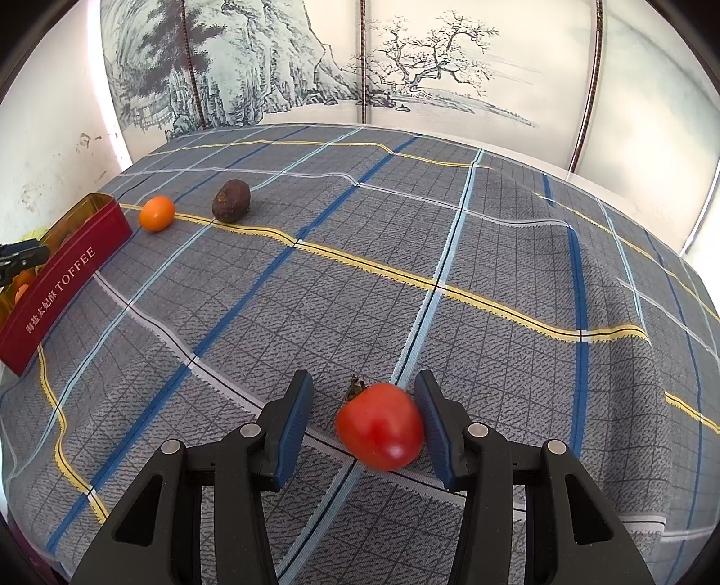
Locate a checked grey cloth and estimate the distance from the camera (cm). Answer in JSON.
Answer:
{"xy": [450, 252], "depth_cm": 18.7}

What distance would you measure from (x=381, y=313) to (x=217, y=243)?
0.147 metres

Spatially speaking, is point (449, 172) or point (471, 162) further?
point (471, 162)

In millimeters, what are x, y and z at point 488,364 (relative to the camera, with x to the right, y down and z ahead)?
(66, 31, 131)

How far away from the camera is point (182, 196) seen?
0.270 meters

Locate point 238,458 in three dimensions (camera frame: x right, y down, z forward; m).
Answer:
(-0.033, 0.042, 0.062)

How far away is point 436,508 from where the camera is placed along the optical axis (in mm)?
88

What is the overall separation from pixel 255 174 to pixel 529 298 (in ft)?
1.009

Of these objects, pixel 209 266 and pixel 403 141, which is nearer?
pixel 209 266

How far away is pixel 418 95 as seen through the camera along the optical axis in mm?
455

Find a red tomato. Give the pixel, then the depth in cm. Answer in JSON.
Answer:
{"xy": [380, 425], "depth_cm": 8.8}

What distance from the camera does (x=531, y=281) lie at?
169 millimetres

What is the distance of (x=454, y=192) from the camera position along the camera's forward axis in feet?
0.812

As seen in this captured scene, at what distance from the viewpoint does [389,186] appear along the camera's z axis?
25.2 centimetres

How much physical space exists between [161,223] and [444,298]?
0.859ft

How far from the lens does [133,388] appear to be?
116mm

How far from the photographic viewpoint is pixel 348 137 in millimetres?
367

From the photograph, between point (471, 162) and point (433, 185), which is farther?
point (471, 162)

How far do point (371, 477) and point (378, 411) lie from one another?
0.112 feet
